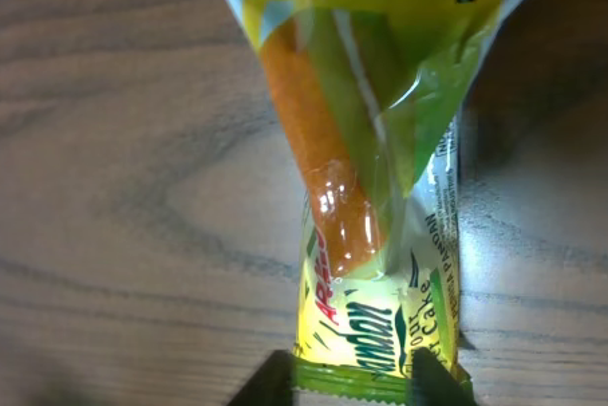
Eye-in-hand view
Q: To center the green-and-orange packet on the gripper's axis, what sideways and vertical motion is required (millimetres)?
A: right by 4 millimetres, up by 67 millimetres
